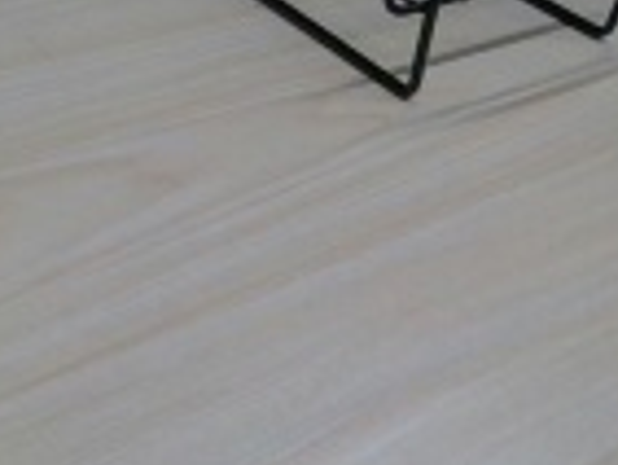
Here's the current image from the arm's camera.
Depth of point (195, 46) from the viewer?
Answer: 34.1 cm.
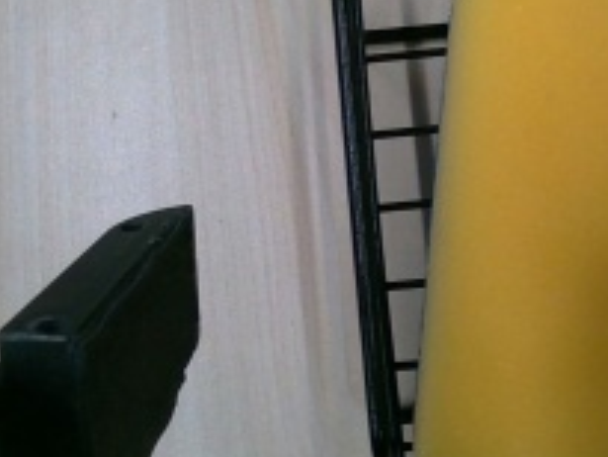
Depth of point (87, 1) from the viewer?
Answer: 19.4 cm.
